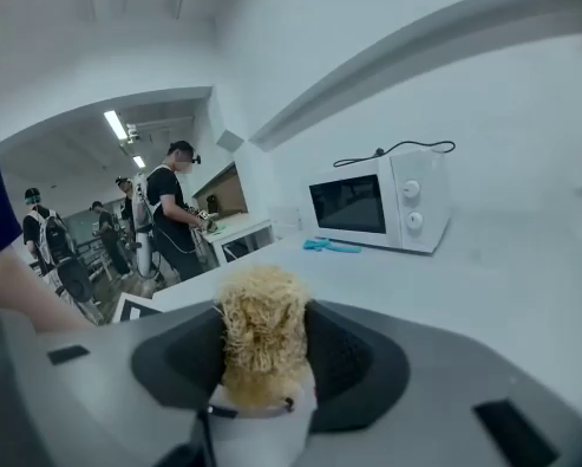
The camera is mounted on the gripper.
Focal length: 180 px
How much further from the lens than the point at (222,164) is the point at (180,123)?
1.5 feet
Which one's further back, the point at (239,370) or the point at (244,156)?
the point at (244,156)
The point at (104,187) — depth?
11.1 feet
Distance of the point at (230,131) from the lens?
4.4 feet
How far into the scene is the point at (226,185), counting from the camera?
9.0 feet
